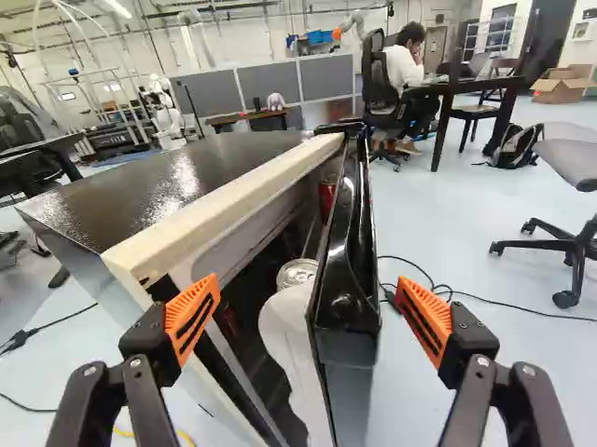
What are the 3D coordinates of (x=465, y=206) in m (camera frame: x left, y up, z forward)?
(-1.198, 0.204, 1.687)

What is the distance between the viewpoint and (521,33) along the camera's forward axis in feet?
16.219

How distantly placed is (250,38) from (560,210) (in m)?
7.947

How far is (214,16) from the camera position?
18.658 feet

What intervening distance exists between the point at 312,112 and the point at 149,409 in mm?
3999

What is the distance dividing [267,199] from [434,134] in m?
3.881

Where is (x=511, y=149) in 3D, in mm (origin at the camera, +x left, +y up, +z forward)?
(-1926, 791, 2061)

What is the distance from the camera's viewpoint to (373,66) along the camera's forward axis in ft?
6.598

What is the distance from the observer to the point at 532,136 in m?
1.936

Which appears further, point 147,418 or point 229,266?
point 229,266

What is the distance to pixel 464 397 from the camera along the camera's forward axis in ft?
0.292

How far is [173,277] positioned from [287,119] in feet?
12.283

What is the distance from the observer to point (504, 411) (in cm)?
10.2

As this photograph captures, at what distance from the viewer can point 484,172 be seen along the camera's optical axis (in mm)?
2120

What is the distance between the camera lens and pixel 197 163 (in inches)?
14.63

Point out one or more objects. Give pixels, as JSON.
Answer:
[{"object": "silver-topped can", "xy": [298, 273]}]

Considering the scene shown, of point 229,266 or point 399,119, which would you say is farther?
point 399,119

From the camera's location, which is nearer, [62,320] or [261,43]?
[62,320]
